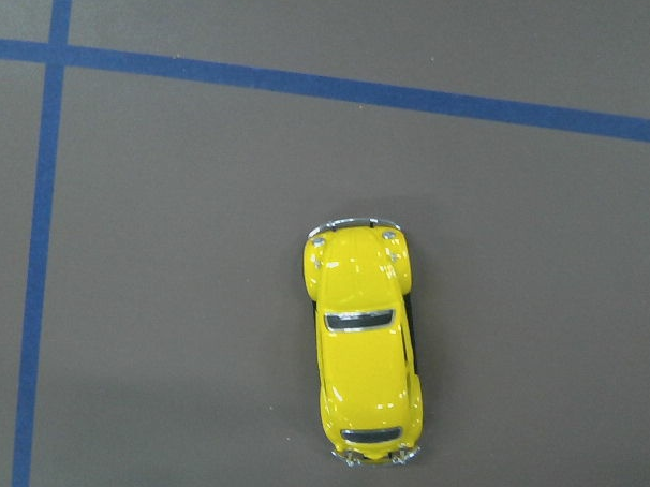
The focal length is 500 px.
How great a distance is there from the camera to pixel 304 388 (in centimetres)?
23.7

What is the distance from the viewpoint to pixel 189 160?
0.231 meters

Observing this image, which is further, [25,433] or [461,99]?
[25,433]

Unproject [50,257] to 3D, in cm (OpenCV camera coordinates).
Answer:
(-13.3, 0.7, 24.0)

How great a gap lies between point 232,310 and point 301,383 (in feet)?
0.158

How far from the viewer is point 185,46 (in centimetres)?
22.6

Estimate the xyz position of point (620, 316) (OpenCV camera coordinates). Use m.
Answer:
(0.133, 0.033, 0.224)

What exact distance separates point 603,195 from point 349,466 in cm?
17.0

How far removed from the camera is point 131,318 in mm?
240

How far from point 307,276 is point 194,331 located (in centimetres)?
6.6

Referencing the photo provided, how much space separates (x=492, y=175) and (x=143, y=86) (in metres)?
0.164

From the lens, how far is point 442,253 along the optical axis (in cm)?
22.6

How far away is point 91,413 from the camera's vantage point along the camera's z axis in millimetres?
246

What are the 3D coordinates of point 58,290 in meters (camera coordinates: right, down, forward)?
(-0.130, 0.023, 0.241)

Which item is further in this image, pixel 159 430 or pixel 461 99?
pixel 159 430

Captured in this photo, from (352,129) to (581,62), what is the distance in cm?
10.2

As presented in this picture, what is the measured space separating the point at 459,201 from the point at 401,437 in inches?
4.12

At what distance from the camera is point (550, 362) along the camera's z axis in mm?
227

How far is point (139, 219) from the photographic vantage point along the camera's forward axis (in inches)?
9.25

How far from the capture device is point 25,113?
0.771 ft
